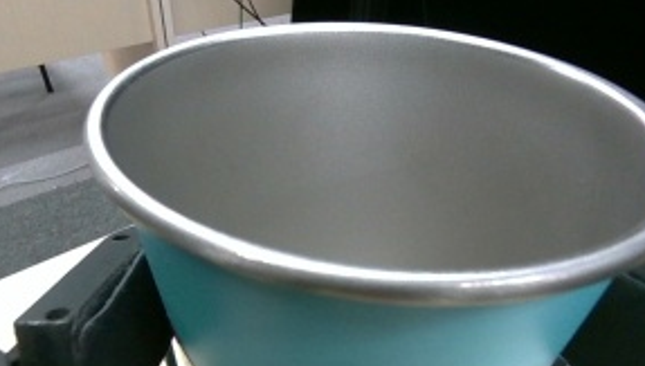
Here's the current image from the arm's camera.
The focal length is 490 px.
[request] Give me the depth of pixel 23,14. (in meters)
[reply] Roughly 1.268m
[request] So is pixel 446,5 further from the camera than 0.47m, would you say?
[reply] Yes
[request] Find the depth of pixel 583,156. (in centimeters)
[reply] Roughly 8.7cm
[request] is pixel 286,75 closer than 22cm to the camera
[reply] Yes
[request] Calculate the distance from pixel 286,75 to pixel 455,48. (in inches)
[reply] Roughly 1.5in
